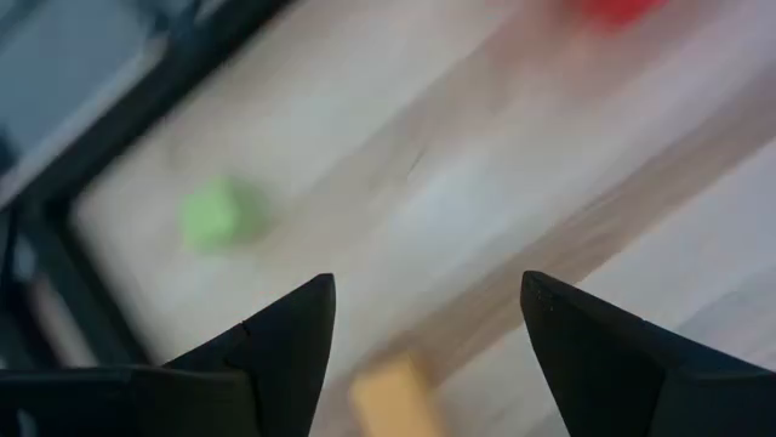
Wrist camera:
To shift a digital zoom from framing the orange block at [394, 395] to framing the green block at [217, 215], which horizontal direction must the view pan in the image, right or left?
[A] right
[B] left

[B]

If the photo is flipped horizontally, on which side of the orange block at [394, 395] would the green block at [217, 215] appear: left or right?
[A] right
[B] left

[A]

